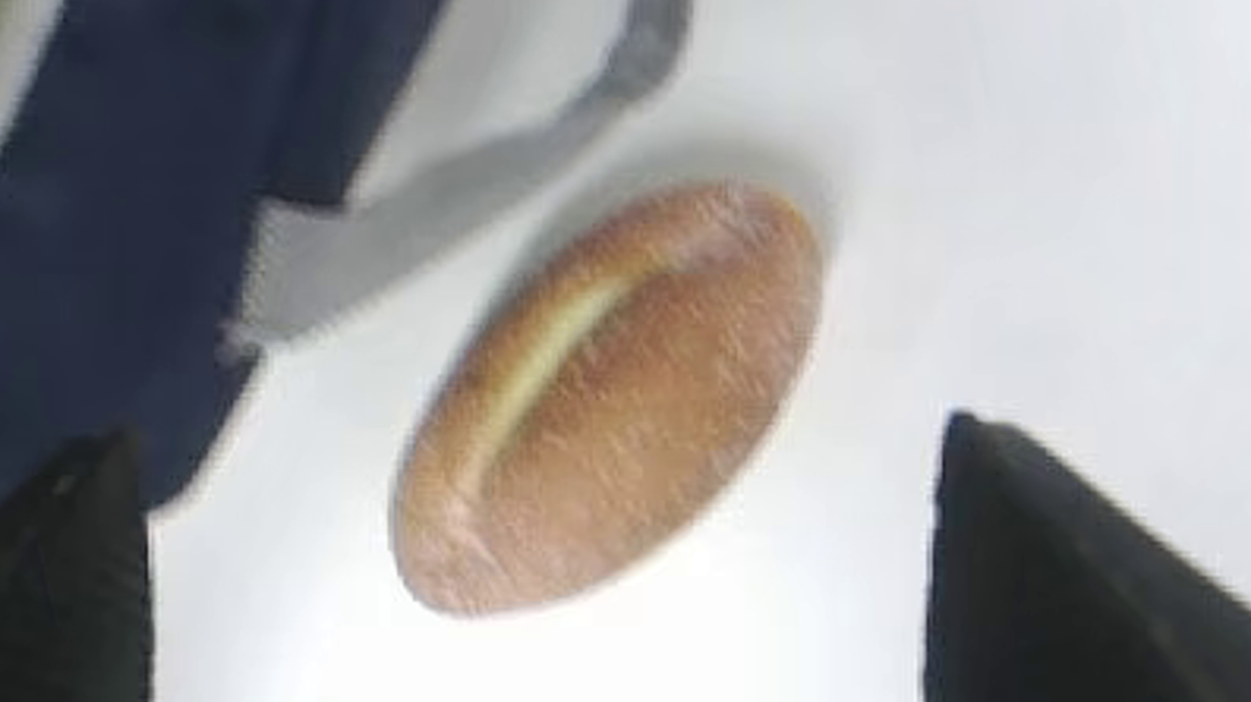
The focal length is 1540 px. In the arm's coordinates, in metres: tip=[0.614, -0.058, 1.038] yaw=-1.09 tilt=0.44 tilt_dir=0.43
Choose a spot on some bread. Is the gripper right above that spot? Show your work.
Bread: pixel (619, 369)
Going straight down, the gripper lands at: (493, 358)
Gap right in the picture ≈ 0.025 m
Gap up in the picture ≈ -0.003 m
Picture right, in the arm's axes = (cos(yaw), sin(yaw)) = (cos(-1.09), sin(-1.09)) = (0.462, -0.887)
Picture up, in the arm's axes = (-sin(yaw), cos(yaw)) = (0.887, 0.462)
Move = gap right * picture right + gap up * picture up = 0.025 * (0.462, -0.887) + (-0.003) * (0.887, 0.462) = (0.009, -0.024) m
New position = tip + move = (0.614, -0.058) + (0.009, -0.024) = (0.623, -0.082) m
Distance to move = sqrt(0.009^2 + (-0.024)^2) = 0.026 m
Lined up (within 0.02 m)? 0.026 >= 0.02, so no
